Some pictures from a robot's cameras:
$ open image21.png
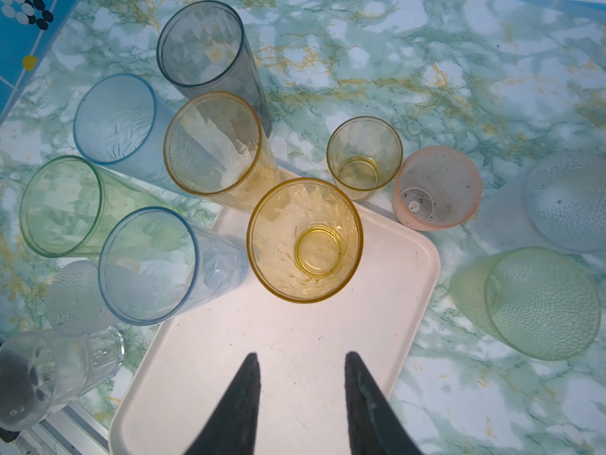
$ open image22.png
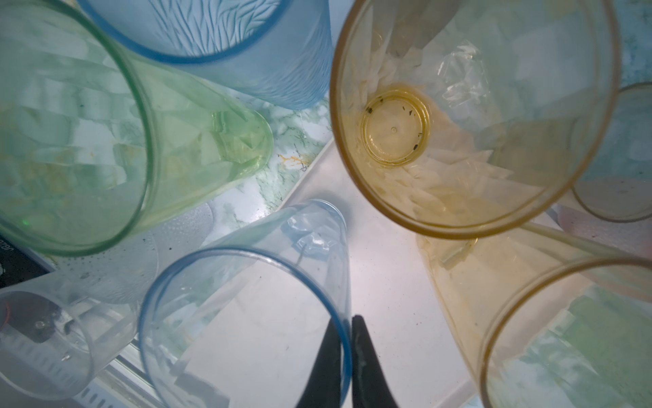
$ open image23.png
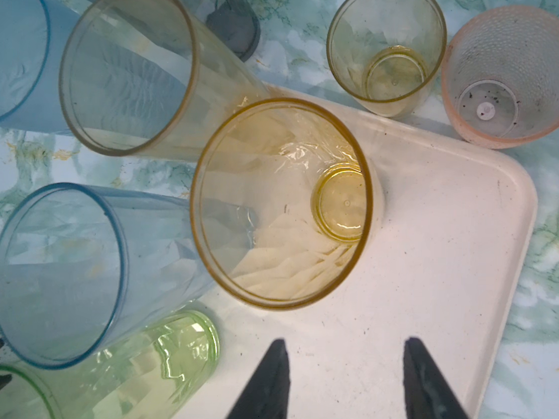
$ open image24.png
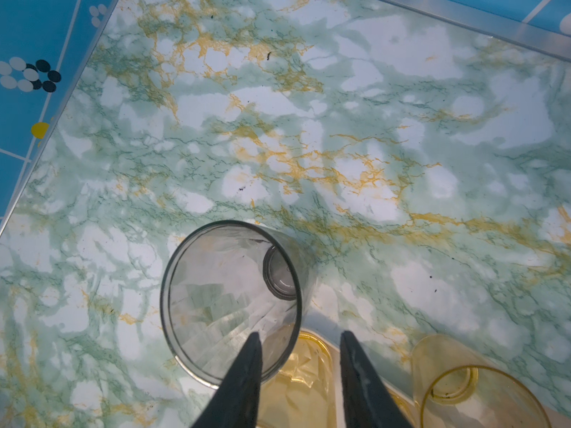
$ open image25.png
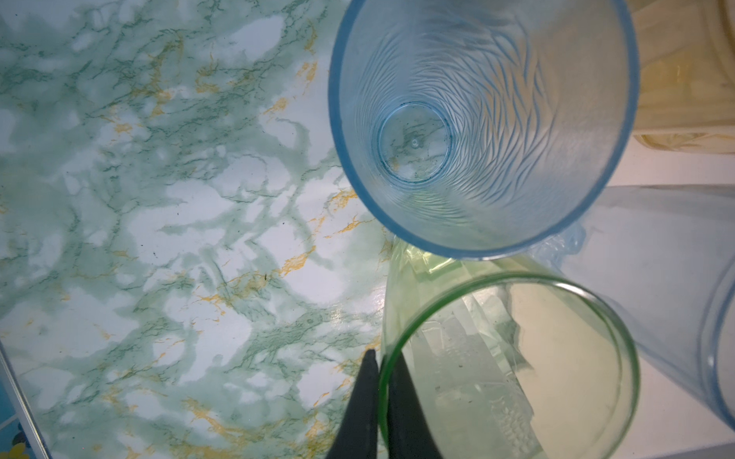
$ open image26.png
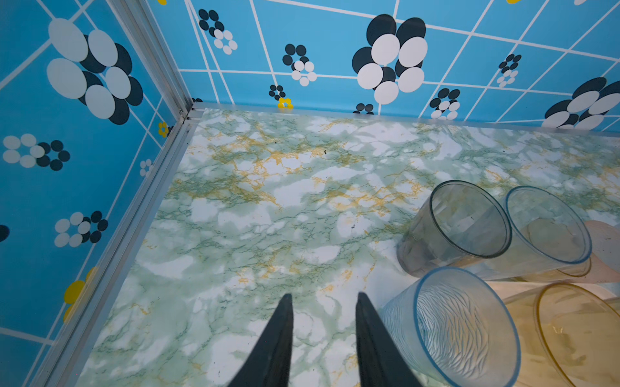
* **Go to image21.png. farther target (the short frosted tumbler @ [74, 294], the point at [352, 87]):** the point at [352, 87]
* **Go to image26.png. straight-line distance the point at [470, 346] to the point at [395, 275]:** 0.120 m
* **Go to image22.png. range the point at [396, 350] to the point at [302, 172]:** 0.201 m
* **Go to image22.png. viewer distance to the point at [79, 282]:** 0.162 m
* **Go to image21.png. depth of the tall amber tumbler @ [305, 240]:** 0.316 m
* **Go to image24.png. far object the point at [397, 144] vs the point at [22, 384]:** the point at [22, 384]
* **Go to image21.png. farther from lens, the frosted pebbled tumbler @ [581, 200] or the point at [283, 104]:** the point at [283, 104]
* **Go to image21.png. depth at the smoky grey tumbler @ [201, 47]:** 0.255 m
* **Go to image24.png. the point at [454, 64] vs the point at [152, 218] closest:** the point at [454, 64]
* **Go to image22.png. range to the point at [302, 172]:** 0.218 m
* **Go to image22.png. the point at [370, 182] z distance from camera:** 0.078 m
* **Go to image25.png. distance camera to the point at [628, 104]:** 0.064 m
